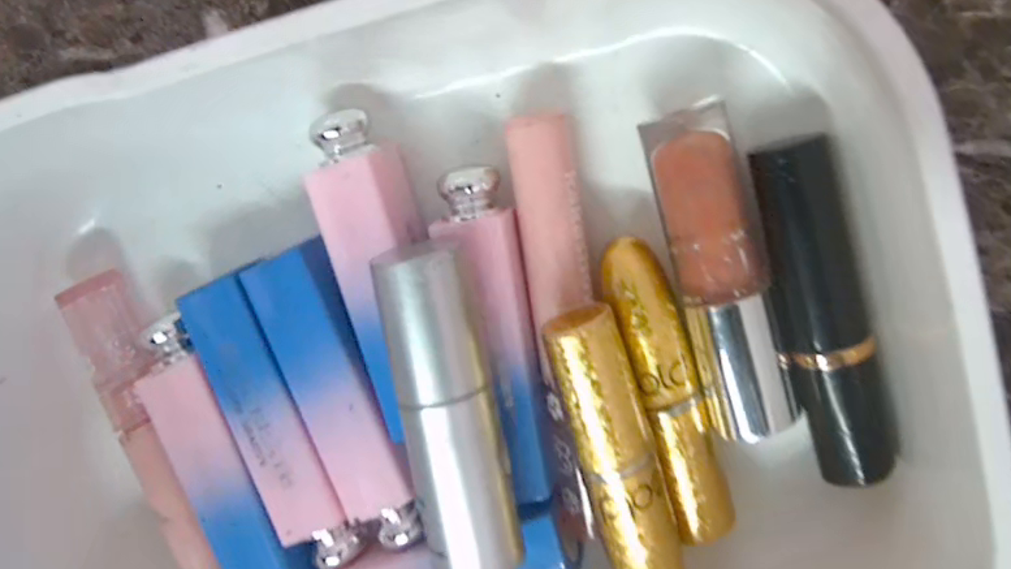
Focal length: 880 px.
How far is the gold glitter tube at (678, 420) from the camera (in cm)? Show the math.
Physical size: about 7.4 cm
Edges: (621, 238), (716, 539)
Apparent size = sqrt((716 - 621)^2 + (539 - 238)^2) = 316 px
Depth = focal length * physical size / apparent size = 880 * 7.4 / 316 = 20.6 cm
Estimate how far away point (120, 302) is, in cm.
25.0
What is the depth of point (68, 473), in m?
0.230
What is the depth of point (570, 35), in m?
0.223
